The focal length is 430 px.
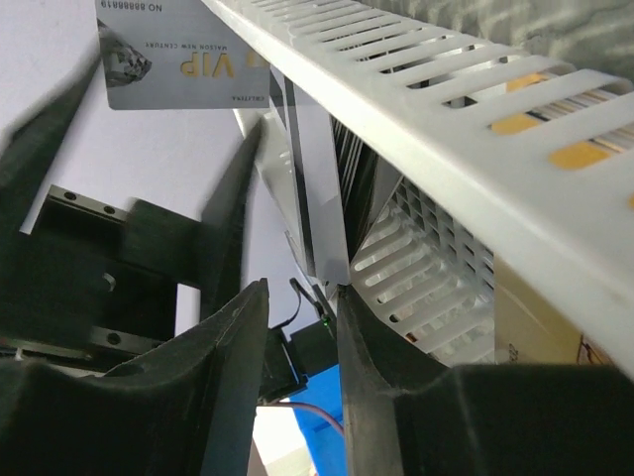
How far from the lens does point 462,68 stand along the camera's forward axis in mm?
81

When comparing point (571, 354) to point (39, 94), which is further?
point (39, 94)

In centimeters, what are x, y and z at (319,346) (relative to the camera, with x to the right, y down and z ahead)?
(0.3, 14.0, 55.7)

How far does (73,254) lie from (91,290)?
18mm

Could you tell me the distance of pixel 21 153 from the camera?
0.548 feet

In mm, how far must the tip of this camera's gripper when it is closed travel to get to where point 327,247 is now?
19

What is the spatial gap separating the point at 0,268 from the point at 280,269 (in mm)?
705

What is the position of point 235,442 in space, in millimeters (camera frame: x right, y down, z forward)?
(-17, 44, 91)

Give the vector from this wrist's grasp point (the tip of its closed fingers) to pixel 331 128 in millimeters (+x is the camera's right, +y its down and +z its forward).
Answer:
(10, -54, -7)

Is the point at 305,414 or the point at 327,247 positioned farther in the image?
the point at 305,414

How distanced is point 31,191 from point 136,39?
3.11 inches

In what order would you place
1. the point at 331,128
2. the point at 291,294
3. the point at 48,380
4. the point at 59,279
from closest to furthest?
the point at 48,380
the point at 331,128
the point at 59,279
the point at 291,294

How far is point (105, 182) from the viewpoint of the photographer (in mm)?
702

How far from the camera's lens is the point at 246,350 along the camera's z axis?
4.06 inches

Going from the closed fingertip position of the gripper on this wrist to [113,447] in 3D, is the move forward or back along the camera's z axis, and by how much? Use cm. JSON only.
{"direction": "back", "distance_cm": 10.4}

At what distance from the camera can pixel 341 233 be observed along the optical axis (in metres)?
0.146

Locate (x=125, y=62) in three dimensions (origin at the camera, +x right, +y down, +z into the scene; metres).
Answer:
(-0.086, -0.078, 0.190)

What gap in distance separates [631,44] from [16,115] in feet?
2.528

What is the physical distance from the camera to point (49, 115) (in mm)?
171

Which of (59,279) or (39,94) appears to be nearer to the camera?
(59,279)

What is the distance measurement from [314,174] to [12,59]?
66.8 centimetres

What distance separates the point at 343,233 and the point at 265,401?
0.432 meters

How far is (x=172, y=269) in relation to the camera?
0.725 ft

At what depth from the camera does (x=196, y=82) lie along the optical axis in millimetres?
201

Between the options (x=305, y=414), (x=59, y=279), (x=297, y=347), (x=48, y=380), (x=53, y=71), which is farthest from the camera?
(x=305, y=414)

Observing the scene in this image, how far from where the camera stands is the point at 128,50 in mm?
188

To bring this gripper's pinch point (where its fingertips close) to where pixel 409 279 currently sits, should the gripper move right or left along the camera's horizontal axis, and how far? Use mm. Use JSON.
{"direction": "right", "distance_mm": 51}
